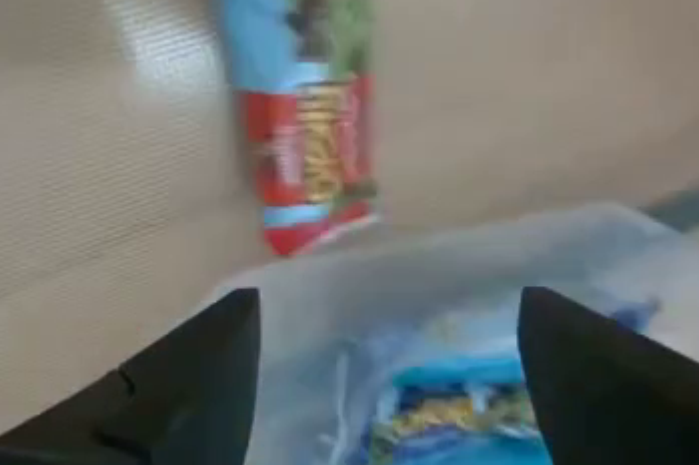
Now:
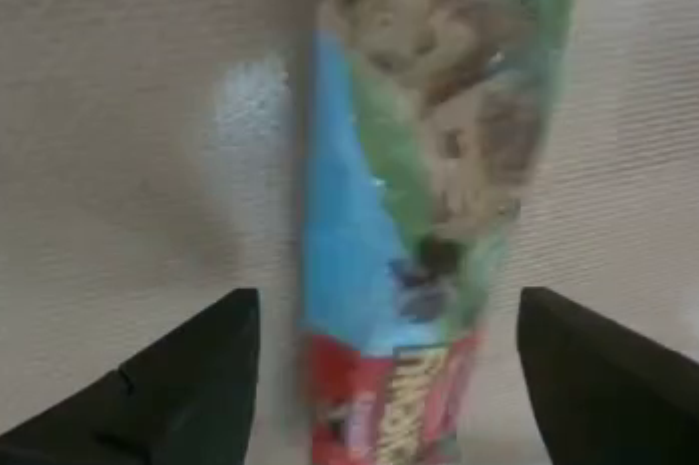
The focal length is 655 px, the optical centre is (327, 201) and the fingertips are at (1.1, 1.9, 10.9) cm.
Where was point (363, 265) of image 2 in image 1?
[263, 22]
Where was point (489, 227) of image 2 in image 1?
out of view
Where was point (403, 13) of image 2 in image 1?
out of view
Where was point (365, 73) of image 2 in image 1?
out of view
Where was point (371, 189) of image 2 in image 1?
out of view
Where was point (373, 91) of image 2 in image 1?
out of view
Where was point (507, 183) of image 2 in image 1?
out of view
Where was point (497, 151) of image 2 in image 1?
out of view
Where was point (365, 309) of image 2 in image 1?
[272, 60]
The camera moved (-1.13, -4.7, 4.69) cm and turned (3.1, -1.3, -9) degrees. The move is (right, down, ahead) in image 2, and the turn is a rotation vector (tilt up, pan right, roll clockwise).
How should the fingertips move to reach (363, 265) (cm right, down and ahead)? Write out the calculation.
Same point in image 1: (263, 22)
Lens distortion: small
Without the rotation = (263, 22) rotated by (-3.1, 1.3, 9) degrees = (304, 53)
Disparity in y = 53 − 265 = -212 px
Pixels from centre = 53 − 201 = -148 px
Depth = (focal length × move down − pixels from centre × move ahead) / disparity = (655 × (-4.7) − (-148) × 4.69) / (-212) = (-3078.5 − (-694.12)) / (-212) = -2384.38 / (-212) = 11.2 cm
Right of the camera = (x − centre x) × depth / focal length = (363 − 327) × 11.2 / 655 = 0.6 cm
Down from the camera = (y − centre y) × depth / focal length = (265 − 201) × 11.2 / 655 = 1.1 cm
Offset = (right, down, depth) − fingertips = (0.6, 1.1, 11.2) − (1.1, 1.9, 10.9) = (-0.5, -0.8, 0.3) cm
Is that point where the fingertips would close? maybe
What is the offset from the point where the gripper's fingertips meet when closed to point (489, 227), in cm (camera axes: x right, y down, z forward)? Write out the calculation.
Same point in image 1: out of view, so can't triangulate
Depth by eye ≈ 11.4 cm
Right of the camera = (x − centre x) × depth / focal length = (489 − 327) × 11.4 / 655 = 2.8 cm
Down from the camera = (y − centre y) × depth / focal length = (227 − 201) × 11.4 / 655 = 0.5 cm
Offset = (right, down, depth) − fingertips = (2.8, 0.5, 11.4) − (1.1, 1.9, 10.9) = (1.7, -1.4, 0.5) cm
Is that point where the fingertips would close? maybe
